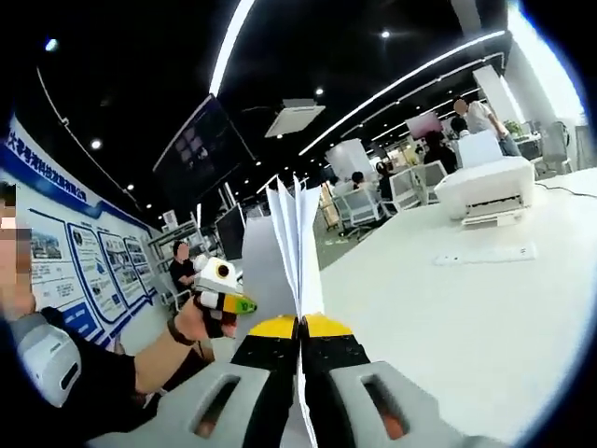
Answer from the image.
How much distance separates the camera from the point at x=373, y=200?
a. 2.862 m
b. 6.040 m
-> a. 2.862 m
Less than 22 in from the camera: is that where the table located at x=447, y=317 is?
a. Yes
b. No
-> a. Yes
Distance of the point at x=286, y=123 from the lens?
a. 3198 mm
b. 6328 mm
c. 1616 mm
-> a. 3198 mm
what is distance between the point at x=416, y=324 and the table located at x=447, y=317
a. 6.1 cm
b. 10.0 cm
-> a. 6.1 cm
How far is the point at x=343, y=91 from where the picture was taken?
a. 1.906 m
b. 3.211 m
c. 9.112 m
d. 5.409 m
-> b. 3.211 m
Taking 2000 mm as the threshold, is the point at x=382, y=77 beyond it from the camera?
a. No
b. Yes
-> b. Yes
